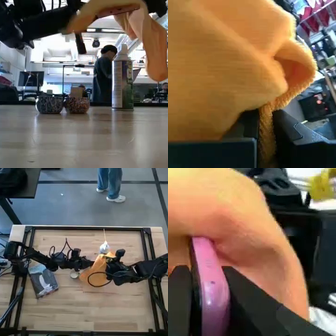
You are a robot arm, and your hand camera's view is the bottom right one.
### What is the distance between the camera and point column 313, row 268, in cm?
19.5 cm

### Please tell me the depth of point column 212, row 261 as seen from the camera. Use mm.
99 mm

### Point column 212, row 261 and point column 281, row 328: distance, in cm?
3.8 cm

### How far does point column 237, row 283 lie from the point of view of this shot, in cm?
9.1 cm

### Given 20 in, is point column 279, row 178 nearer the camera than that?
Yes

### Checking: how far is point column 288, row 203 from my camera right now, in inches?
8.5 in

